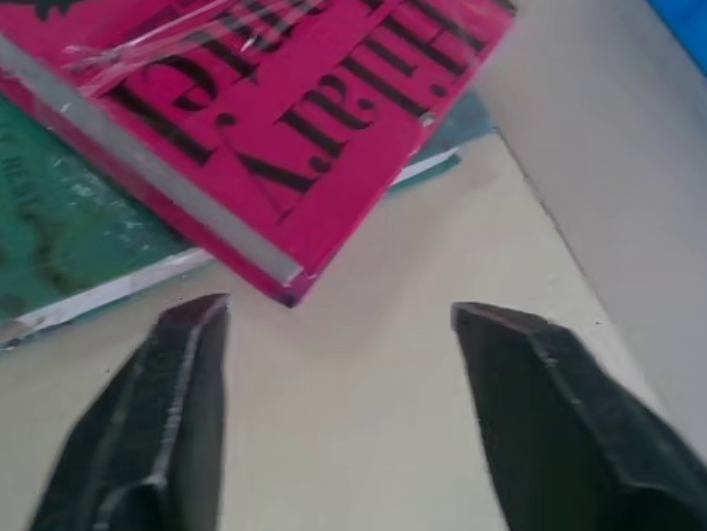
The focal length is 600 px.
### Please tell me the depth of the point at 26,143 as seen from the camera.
I'd say 17.6 cm.

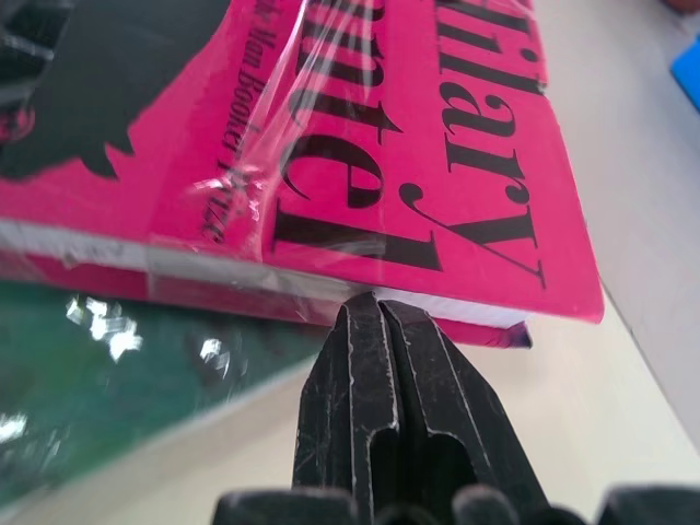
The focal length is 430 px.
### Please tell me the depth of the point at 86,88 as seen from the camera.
I'd say 9.5 cm.

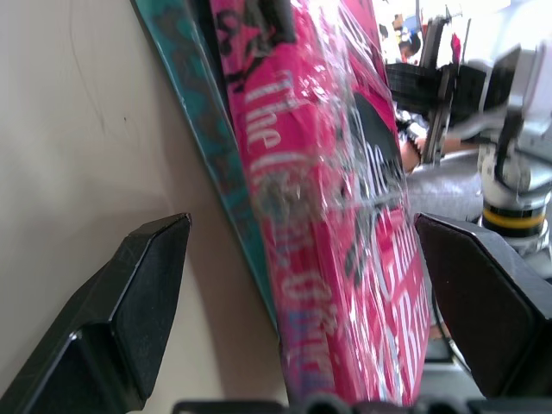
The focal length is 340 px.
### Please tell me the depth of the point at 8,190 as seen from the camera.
I'd say 7.5 cm.

